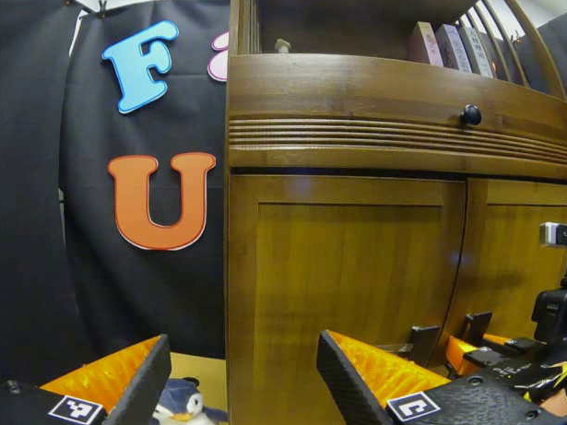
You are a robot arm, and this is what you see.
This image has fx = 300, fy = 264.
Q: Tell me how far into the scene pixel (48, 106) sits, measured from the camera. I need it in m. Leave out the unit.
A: 0.534
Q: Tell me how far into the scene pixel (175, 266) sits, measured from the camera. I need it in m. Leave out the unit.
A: 0.743
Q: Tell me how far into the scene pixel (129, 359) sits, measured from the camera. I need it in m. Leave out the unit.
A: 0.103
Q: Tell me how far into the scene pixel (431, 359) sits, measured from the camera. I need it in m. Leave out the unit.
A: 0.320
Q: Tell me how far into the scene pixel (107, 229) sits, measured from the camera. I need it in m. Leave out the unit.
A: 0.701
